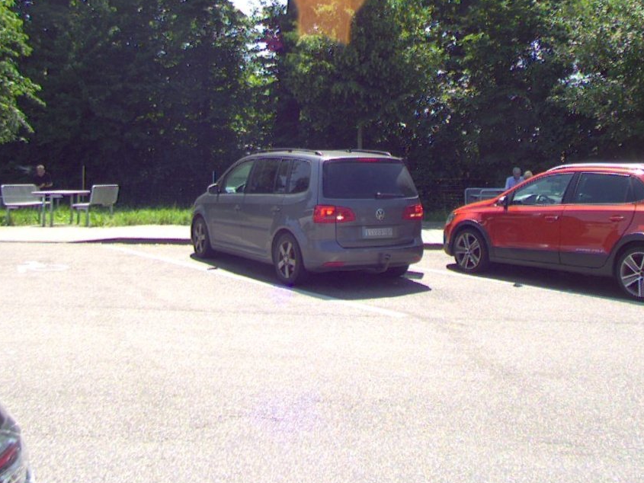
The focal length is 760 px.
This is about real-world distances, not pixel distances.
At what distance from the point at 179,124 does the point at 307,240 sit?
66.6 feet

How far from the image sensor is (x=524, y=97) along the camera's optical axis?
80.2ft

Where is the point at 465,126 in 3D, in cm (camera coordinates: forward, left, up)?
(2554, -477, 372)

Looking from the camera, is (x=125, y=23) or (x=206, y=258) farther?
(x=125, y=23)

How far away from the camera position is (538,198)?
10071 millimetres

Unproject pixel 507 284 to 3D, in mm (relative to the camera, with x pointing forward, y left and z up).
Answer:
(9337, -2209, -477)

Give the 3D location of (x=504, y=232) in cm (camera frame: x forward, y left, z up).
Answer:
(1012, -237, 12)

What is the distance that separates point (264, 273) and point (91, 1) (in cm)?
1949

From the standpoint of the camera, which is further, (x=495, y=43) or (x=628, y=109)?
(x=495, y=43)

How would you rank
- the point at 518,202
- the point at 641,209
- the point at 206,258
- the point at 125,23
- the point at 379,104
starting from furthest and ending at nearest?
the point at 125,23
the point at 379,104
the point at 206,258
the point at 518,202
the point at 641,209

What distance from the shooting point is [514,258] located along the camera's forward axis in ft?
32.8

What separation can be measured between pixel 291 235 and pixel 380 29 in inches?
401

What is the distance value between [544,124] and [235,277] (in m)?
17.2

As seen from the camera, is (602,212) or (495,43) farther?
(495,43)

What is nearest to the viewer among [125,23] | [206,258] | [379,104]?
[206,258]

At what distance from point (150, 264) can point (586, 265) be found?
5.62m

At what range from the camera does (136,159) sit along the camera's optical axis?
28163 millimetres

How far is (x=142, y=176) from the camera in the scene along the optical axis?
2724 centimetres

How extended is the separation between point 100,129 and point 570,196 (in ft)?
65.9

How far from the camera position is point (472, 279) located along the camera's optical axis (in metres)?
9.76

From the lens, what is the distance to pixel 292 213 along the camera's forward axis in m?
9.13

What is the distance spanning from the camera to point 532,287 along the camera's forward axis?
9207 millimetres

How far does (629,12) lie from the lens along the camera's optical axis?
1893 centimetres
